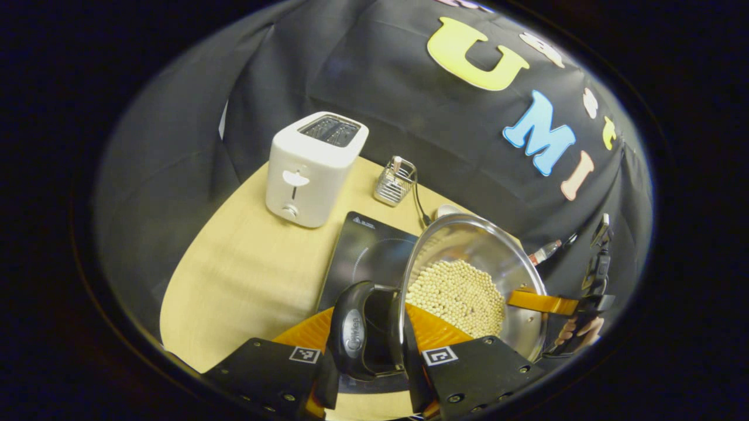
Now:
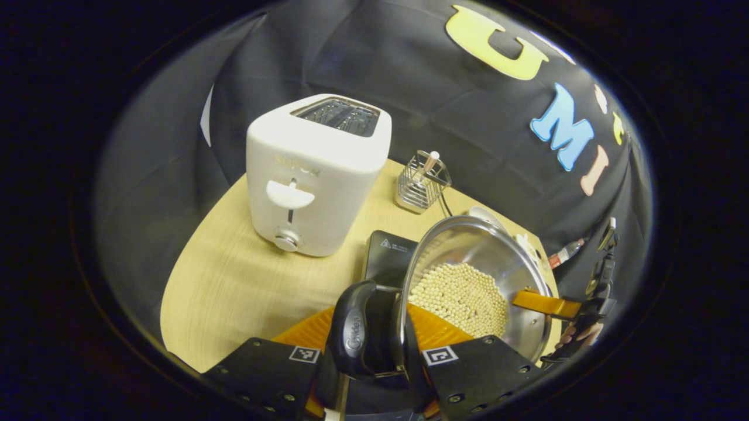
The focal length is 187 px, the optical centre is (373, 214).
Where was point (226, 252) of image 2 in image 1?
[228, 244]
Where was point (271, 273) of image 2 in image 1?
[269, 264]
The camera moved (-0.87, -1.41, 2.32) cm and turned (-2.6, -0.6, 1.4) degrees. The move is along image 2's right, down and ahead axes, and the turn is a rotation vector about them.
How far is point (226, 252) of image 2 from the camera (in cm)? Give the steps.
In image 1: (228, 244)
Lens distortion: too large to triangulate
Depth ≈ 18.6 cm
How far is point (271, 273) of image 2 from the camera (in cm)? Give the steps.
In image 1: (269, 264)
Lens distortion: too large to triangulate
Depth ≈ 20.0 cm
